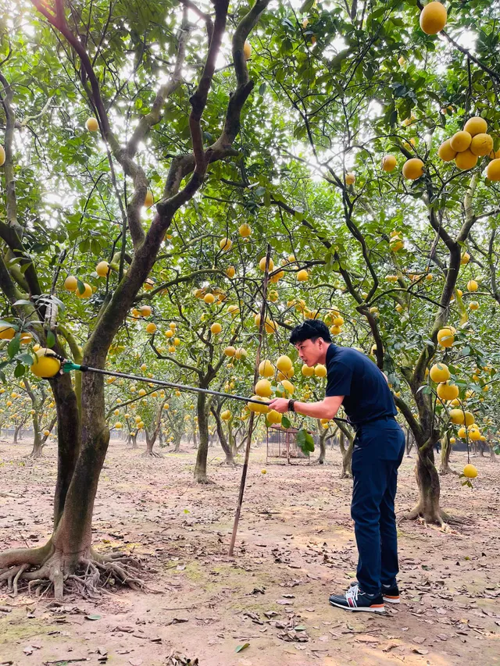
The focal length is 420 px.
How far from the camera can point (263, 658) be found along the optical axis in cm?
211

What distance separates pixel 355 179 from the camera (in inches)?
189

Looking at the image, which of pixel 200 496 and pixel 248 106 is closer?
pixel 248 106

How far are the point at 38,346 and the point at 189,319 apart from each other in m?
5.63

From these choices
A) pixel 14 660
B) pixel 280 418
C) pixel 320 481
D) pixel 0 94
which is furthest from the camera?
pixel 320 481

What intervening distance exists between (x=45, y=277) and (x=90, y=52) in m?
1.95

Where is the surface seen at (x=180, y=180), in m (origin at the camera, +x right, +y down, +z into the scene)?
(-0.59, -1.29, 3.55)

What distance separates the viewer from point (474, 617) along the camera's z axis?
111 inches

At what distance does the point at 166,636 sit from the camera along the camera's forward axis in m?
2.33

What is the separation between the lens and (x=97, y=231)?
4090mm

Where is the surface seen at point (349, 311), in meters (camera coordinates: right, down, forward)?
(1.82, -0.40, 7.64)

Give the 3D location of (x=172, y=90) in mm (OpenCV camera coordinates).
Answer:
(-655, -2039, 3529)

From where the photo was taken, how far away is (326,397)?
2.83 m

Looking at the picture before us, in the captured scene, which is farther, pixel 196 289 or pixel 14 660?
pixel 196 289

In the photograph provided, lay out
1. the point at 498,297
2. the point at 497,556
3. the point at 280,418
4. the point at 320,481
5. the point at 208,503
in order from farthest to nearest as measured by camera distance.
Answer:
the point at 320,481 → the point at 208,503 → the point at 498,297 → the point at 497,556 → the point at 280,418

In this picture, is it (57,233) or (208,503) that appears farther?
(208,503)

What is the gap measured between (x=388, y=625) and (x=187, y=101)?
4276mm

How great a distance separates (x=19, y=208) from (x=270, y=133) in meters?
2.54

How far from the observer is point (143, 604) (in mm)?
2807

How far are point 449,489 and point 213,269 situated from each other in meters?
9.53

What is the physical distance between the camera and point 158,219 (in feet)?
10.3

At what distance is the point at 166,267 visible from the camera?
544 centimetres

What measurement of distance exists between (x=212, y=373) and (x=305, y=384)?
9.40 ft
